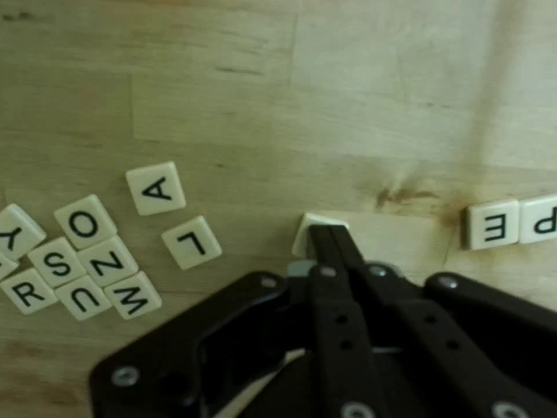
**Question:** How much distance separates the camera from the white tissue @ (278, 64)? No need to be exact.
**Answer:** Not found

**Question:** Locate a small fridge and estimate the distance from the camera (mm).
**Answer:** Not in view

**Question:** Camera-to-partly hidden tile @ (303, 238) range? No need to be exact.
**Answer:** 176 millimeters

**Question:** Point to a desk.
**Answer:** (245, 110)

